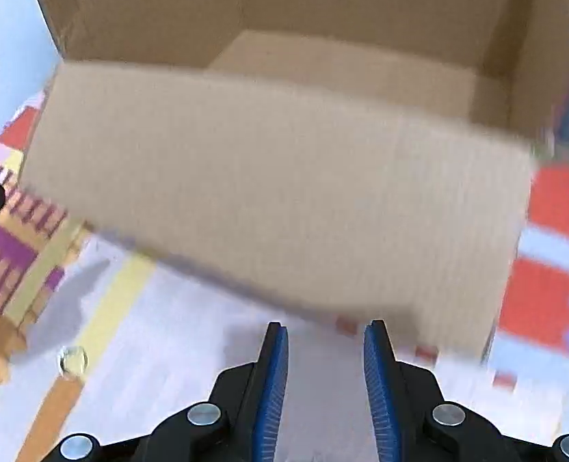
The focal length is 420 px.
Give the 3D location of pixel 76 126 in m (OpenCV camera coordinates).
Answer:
(-0.133, -0.066, 0.238)

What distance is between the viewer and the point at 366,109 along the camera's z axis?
17.6cm

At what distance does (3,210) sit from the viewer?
0.354 meters

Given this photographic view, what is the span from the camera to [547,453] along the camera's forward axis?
0.062 metres

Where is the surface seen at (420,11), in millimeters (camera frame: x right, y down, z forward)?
(122, -205, 339)

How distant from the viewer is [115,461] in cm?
7.1

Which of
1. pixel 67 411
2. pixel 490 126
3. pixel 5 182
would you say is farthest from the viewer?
pixel 5 182

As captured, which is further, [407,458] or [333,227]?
[333,227]

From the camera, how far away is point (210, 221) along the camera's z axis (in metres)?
0.196

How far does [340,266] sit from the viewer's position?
6.80 inches

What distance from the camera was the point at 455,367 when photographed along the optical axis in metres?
0.222

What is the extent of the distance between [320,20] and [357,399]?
1.185ft

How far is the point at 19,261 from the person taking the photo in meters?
0.315

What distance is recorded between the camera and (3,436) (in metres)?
0.231

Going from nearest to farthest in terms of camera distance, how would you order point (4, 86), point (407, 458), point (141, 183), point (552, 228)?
point (407, 458) → point (141, 183) → point (552, 228) → point (4, 86)

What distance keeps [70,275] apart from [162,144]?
0.158 m

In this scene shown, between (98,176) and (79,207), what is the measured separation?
2.2 cm

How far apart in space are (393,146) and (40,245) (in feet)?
0.991

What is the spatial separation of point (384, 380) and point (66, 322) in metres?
0.264

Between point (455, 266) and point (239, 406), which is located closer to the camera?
point (239, 406)

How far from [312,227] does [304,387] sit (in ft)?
0.345

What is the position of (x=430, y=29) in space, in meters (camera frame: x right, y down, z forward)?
(0.134, -0.192, 0.348)

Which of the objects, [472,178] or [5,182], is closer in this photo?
[472,178]
